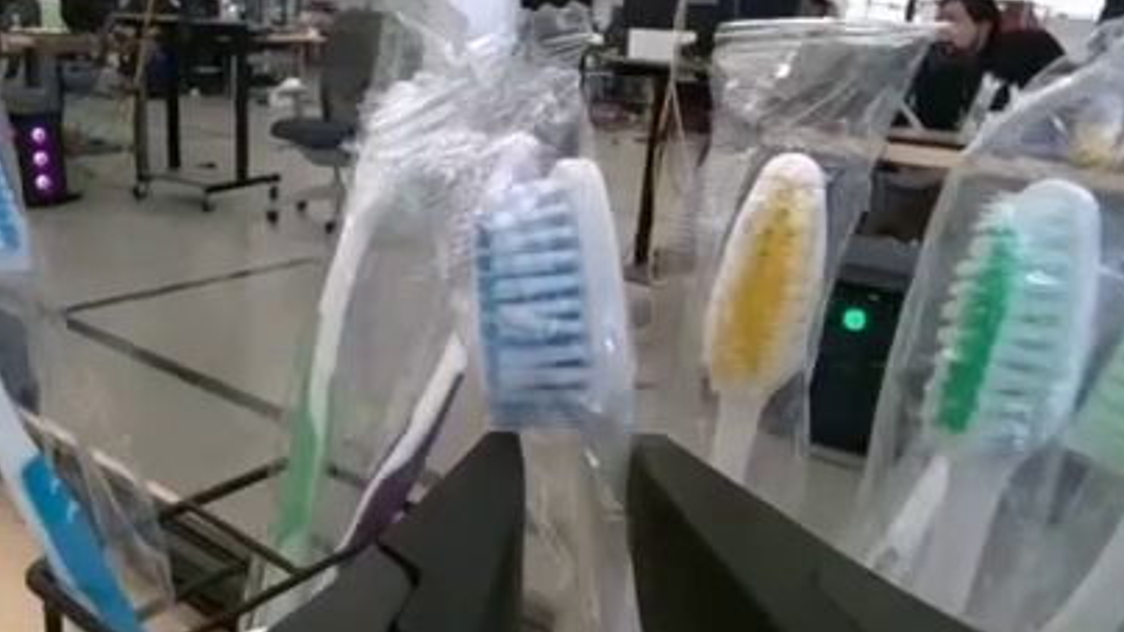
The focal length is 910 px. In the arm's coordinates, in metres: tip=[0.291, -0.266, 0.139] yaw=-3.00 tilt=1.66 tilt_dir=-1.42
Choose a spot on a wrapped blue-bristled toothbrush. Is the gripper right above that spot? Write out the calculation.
Wrapped blue-bristled toothbrush: pixel (546, 299)
Spot straight below the gripper: (577, 467)
Offset right in the picture ≈ -0.006 m
Offset up in the picture ≈ 0.004 m
Picture right, in the arm's axes = (cos(yaw), sin(yaw)) = (cos(-3.00), sin(-3.00)) = (-0.990, -0.141)
Picture up, in the arm's axes = (-sin(yaw), cos(yaw)) = (0.141, -0.990)
Move = offset right × picture right + offset up × picture up = -0.006 × (-0.990, -0.141) + 0.004 × (0.141, -0.990) = (0.007, -0.003) m
New position = tip + move = (0.291, -0.266) + (0.007, -0.003) = (0.298, -0.269) m
Distance to move = √(0.007² + (-0.003)²) = 0.008 m
Lined up (within 0.02 m)? 0.008 < 0.02, so yes
